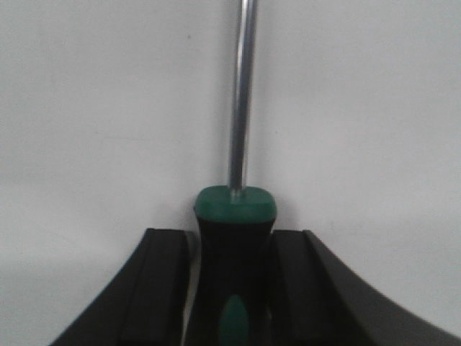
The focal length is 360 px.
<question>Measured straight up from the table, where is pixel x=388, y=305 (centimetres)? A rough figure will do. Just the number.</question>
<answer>5</answer>
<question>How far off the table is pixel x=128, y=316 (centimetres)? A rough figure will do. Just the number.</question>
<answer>5</answer>
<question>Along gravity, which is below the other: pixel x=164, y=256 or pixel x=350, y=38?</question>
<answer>pixel x=350, y=38</answer>
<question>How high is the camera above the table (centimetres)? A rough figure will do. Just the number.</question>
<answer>12</answer>
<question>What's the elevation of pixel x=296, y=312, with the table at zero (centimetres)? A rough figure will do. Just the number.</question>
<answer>5</answer>
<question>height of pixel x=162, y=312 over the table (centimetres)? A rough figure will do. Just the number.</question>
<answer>5</answer>
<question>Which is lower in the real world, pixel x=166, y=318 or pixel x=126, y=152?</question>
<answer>pixel x=126, y=152</answer>
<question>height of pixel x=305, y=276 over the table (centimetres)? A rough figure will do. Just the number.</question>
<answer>3</answer>
